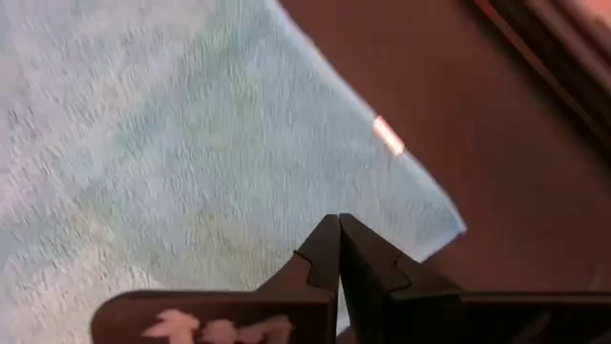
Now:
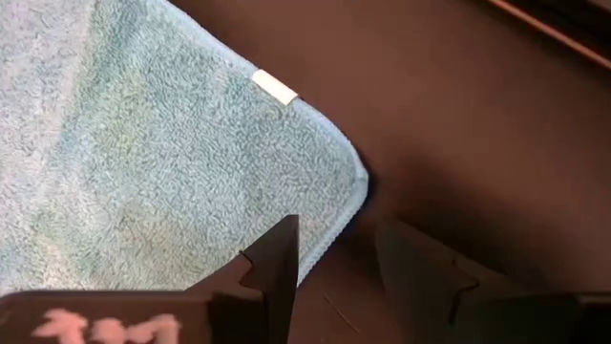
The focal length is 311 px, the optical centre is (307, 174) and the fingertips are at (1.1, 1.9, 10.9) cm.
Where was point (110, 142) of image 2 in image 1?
[201, 136]
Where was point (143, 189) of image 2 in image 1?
[231, 190]
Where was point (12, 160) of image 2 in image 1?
[63, 122]
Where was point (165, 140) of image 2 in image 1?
[266, 150]
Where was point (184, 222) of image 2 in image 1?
[272, 230]
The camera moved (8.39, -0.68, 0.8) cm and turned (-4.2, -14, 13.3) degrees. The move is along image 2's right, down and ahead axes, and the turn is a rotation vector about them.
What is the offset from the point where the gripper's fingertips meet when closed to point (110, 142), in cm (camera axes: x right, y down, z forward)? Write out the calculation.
Same point in image 1: (201, 136)
Lens distortion: small
Without the rotation = (201, 136) rotated by (4.2, 14, -13.3) degrees = (272, 131)
Disparity in x = 272 - 110 = 162 px
Pixels from centre = 272 - 307 = -35 px
Depth = (focal length * move right - pixels from centre * move ahead) / disparity = (311 * 8.39 - (-35) * 0.8) / 162 = (2609.29 - (-28)) / 162 = 2637.29 / 162 = 16.3 cm
Right of the camera = (x - centre x) * depth / focal length = (110 - 307) * 16.3 / 311 = -10.3 cm
Down from the camera = (y - centre y) * depth / focal length = (142 - 174) * 16.3 / 311 = -1.7 cm
From the fingertips = (right, down, depth) - fingertips = (-10.3, -1.7, 16.3) - (1.1, 1.9, 10.9) = (-11.4, -3.6, 5.4) cm
Is that point where the fingertips would close? no
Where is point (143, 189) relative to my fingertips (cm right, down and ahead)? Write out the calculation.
Same point in image 1: (231, 190)
Lens distortion: small
Without the rotation = (231, 190) rotated by (4.2, 14, -13.3) degrees = (311, 175)
Disparity in x = 311 - 143 = 168 px
Pixels from centre = 311 - 307 = 4 px
Depth = (focal length * move right - pixels from centre * move ahead) / disparity = (311 * 8.39 - 4 * 0.8) / 168 = (2609.29 - 3.2) / 168 = 2606.09 / 168 = 15.5 cm
Right of the camera = (x - centre x) * depth / focal length = (143 - 307) * 15.5 / 311 = -8.2 cm
Down from the camera = (y - centre y) * depth / focal length = (189 - 174) * 15.5 / 311 = 0.7 cm
From the fingertips = (right, down, depth) - fingertips = (-8.2, 0.7, 15.5) - (1.1, 1.9, 10.9) = (-9.3, -1.2, 4.6) cm
Is that point where the fingertips would close? no
